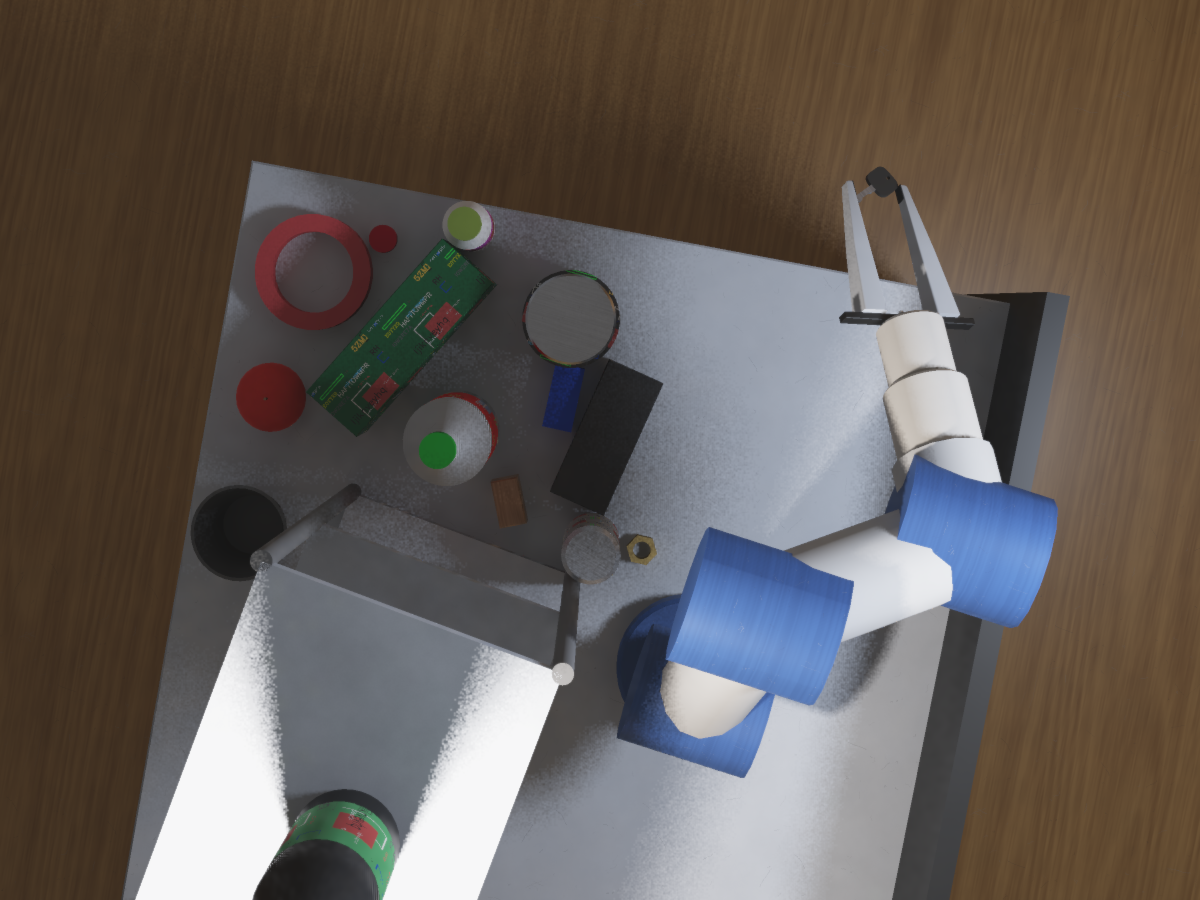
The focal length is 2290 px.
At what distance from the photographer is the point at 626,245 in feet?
7.086

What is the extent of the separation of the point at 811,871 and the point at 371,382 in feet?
2.073

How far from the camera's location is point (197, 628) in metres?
2.183

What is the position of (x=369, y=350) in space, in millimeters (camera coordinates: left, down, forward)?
(208, -90, 2071)

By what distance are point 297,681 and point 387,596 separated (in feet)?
0.956

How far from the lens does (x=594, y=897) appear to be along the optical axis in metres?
2.199

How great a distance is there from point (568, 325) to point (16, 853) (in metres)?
1.344

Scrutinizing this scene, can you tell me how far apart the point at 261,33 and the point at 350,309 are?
877mm

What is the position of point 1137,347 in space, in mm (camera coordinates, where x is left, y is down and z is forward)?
(-685, -131, 2922)

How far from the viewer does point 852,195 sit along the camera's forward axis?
1.881 m

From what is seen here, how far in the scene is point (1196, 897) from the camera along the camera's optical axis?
296.7 cm

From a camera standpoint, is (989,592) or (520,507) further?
(520,507)

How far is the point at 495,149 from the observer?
2.907 meters

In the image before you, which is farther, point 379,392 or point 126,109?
point 126,109

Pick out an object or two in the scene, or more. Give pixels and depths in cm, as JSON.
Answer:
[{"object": "can", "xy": [590, 548], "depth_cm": 204.3}, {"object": "block", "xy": [563, 398], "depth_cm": 214.8}]

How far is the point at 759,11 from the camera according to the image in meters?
2.896

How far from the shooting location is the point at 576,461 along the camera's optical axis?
6.992 feet

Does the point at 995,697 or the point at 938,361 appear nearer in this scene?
the point at 938,361
